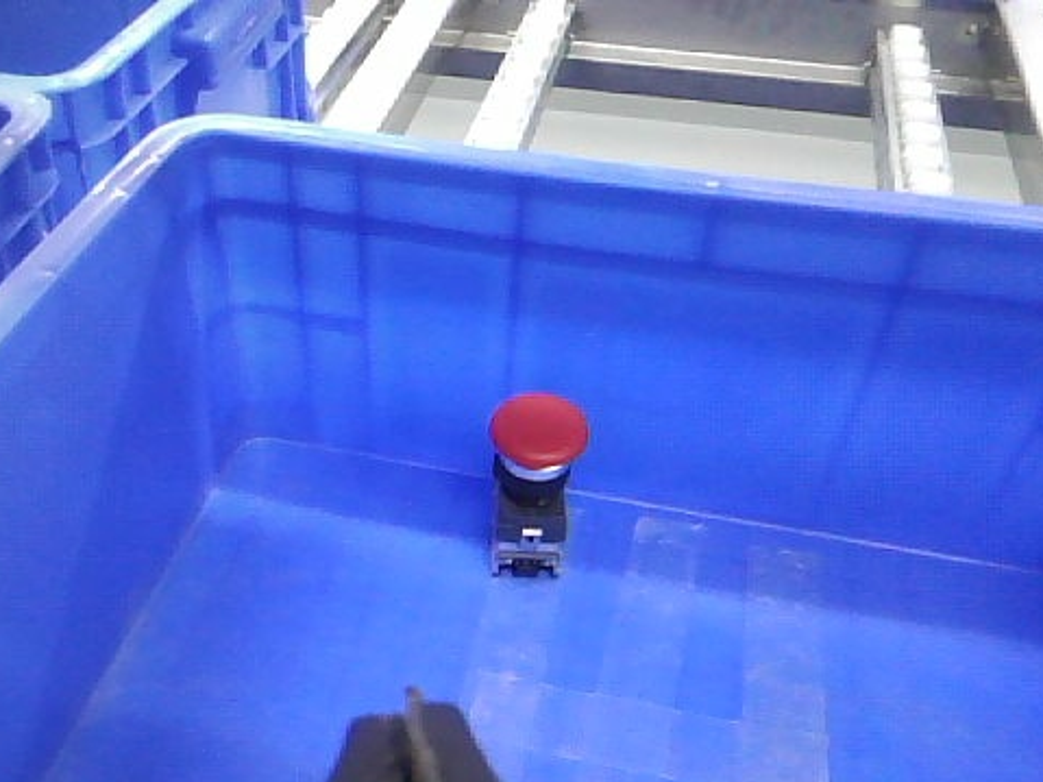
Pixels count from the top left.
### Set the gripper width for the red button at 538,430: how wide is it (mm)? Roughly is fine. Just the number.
38

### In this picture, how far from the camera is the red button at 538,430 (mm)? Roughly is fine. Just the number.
418

